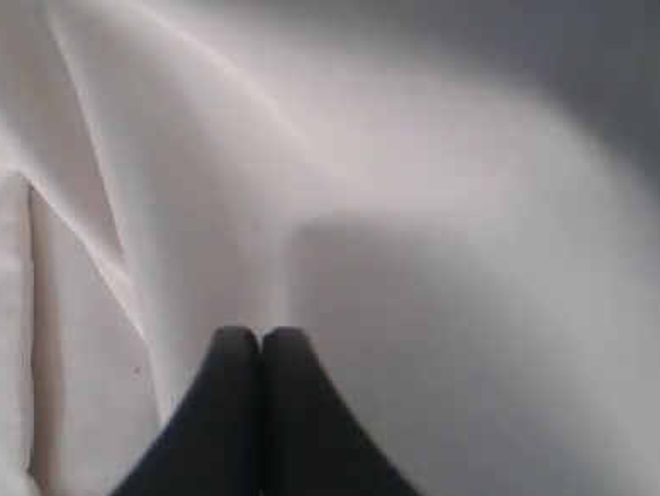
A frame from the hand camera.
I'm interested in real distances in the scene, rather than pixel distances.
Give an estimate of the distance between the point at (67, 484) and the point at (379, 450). 25.2 centimeters.
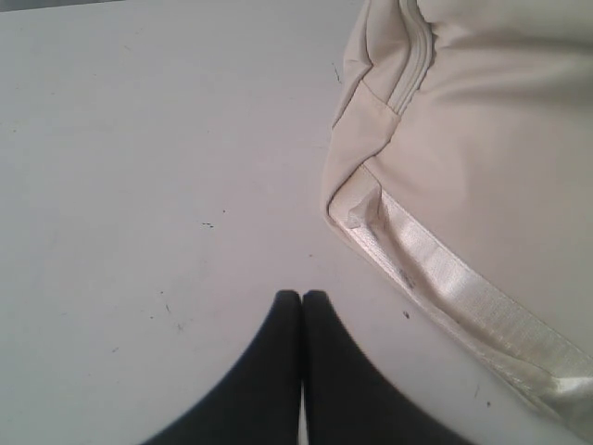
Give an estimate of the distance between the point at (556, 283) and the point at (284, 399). 18.2 centimeters.
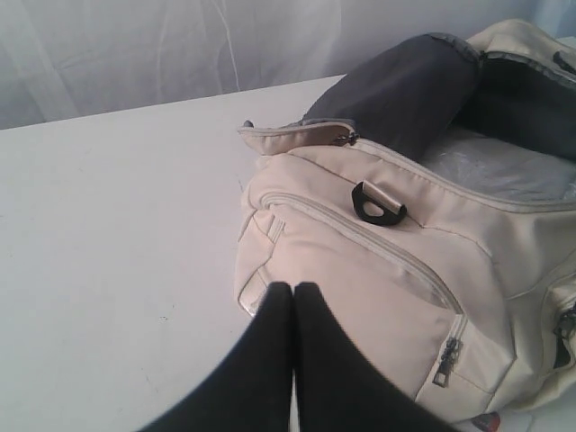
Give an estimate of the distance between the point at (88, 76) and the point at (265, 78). 32.7 centimeters.
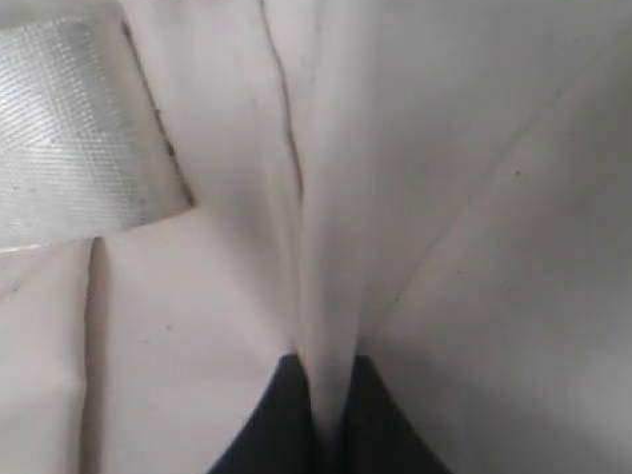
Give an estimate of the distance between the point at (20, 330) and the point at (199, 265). 4.4 centimeters.
